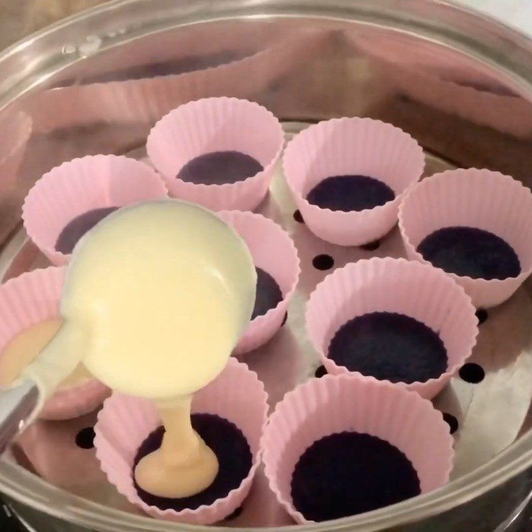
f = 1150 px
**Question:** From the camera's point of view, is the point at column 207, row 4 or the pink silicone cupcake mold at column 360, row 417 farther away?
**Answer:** point at column 207, row 4

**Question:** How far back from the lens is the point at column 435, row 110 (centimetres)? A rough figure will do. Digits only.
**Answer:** 51

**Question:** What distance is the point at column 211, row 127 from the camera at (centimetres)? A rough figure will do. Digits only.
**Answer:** 53

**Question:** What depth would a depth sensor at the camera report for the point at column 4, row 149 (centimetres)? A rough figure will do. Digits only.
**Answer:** 49

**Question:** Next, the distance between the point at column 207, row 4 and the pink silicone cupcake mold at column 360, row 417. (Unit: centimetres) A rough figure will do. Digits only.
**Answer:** 20

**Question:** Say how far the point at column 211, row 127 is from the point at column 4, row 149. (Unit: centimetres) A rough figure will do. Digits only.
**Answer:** 10

